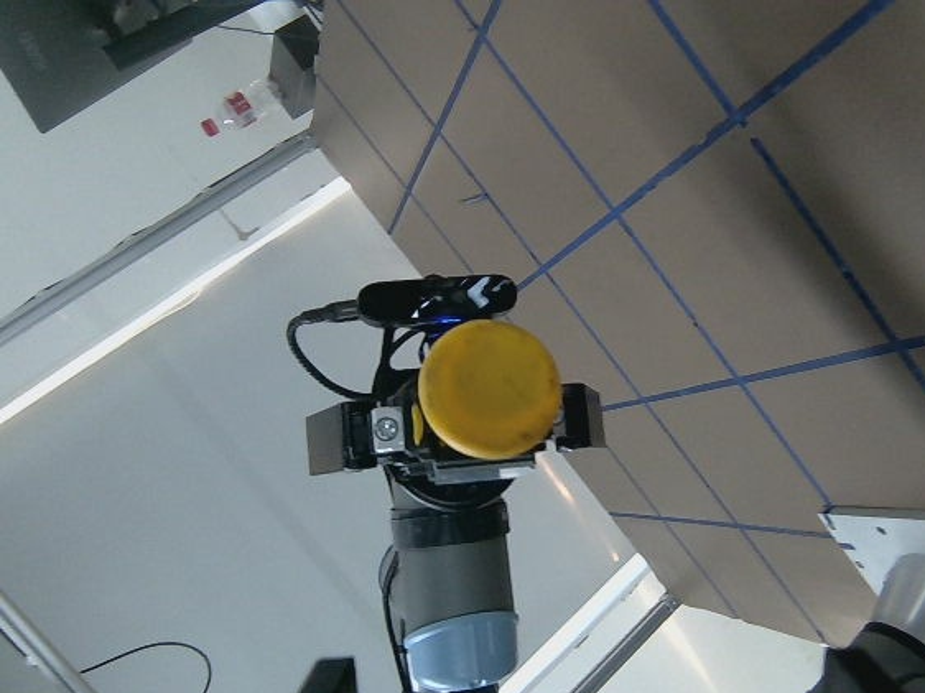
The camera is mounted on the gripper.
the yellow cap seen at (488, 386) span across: 2.2 in.
